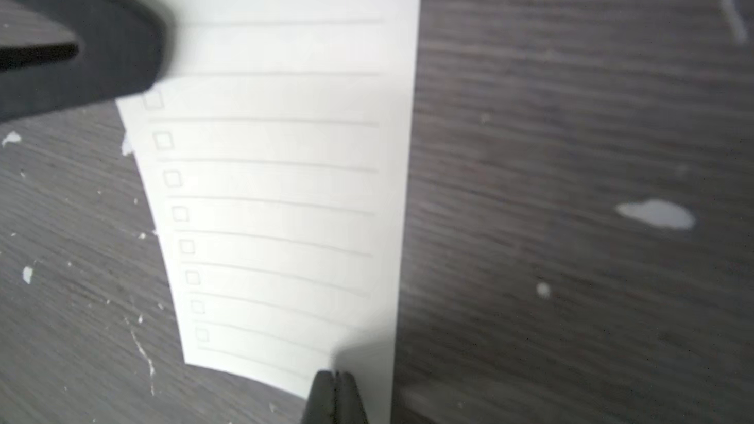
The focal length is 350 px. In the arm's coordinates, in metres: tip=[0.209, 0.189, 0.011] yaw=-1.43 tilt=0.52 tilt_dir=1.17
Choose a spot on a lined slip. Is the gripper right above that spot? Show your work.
Lined slip: at (285, 147)
Spot straight below the gripper: (346, 388)
Error right in the picture ≈ -0.014 m
Error up in the picture ≈ 0.062 m
Picture right, in the arm's axes = (cos(yaw), sin(yaw)) = (cos(-1.43), sin(-1.43)) = (0.140, -0.990)
Picture up, in the arm's axes = (-sin(yaw), cos(yaw)) = (0.990, 0.140)
Move = error right × picture right + error up × picture up = -0.014 × (0.140, -0.990) + 0.062 × (0.990, 0.140) = (0.059, 0.023) m
New position = tip + move = (0.209, 0.189) + (0.059, 0.023) = (0.268, 0.212) m
Length of the move = √(0.059² + 0.023²) = 0.063 m
Lined up (within 0.02 m)? 0.063 ≥ 0.02, so no
